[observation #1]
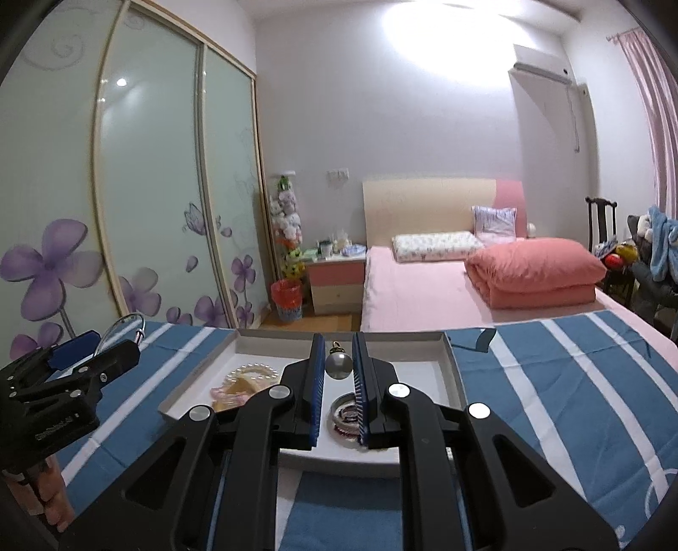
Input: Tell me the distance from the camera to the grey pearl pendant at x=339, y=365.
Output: Estimated at 12 cm.
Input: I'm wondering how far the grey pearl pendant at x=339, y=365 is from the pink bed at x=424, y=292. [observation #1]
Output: Straight line: 125 cm.
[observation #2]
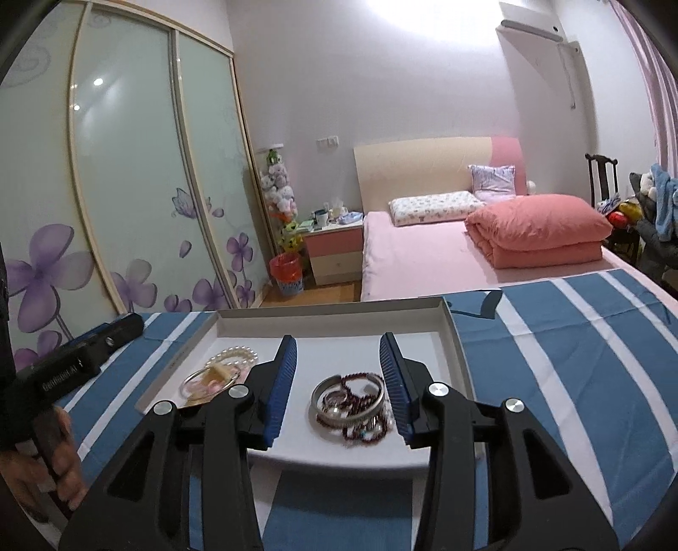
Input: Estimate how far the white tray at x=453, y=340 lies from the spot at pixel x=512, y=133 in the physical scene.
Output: Close to 238 cm.
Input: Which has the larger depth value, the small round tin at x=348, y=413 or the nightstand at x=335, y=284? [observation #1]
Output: It's the nightstand.
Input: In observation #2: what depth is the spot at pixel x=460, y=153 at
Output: Looks like 178 cm.
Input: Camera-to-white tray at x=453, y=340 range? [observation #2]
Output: The depth is 25 cm.
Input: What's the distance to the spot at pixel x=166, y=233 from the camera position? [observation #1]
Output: It's 112 cm away.
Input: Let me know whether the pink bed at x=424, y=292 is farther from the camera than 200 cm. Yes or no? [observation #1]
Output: no
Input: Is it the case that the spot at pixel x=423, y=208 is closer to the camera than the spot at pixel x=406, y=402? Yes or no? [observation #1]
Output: no
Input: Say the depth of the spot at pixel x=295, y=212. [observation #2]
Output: That's 211 cm.
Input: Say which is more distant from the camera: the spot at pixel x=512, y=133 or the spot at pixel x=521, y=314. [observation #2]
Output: Farther: the spot at pixel x=512, y=133
